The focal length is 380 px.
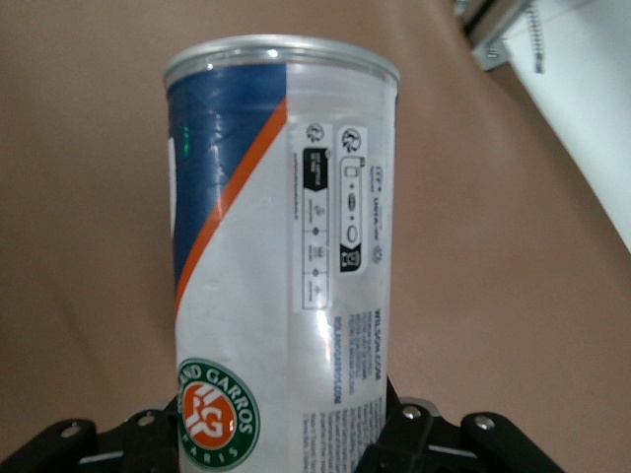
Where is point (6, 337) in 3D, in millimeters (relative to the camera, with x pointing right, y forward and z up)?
(-262, 318, -84)

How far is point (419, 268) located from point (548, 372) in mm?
159

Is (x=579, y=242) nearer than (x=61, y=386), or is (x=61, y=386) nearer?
(x=61, y=386)

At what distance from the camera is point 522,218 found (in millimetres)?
376

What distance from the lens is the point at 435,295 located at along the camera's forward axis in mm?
358

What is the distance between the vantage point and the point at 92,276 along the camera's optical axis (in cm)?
33.0

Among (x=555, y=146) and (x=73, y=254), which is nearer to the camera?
(x=73, y=254)

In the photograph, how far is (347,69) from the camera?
9.4 cm

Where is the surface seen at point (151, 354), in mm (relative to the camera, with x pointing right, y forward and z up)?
(-144, 328, -100)

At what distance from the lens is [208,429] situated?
0.097 m

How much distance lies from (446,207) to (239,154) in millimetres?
313

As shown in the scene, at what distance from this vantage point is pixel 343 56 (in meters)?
0.093

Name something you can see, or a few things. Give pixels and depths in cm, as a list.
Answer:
- can (281, 256): 9.3 cm

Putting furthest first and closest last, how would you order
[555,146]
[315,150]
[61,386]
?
[555,146] > [61,386] > [315,150]

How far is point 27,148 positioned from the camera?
0.336m

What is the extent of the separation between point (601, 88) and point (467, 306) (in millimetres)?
277

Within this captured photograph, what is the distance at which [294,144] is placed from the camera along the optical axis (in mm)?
91

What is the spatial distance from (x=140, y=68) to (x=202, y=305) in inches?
13.48
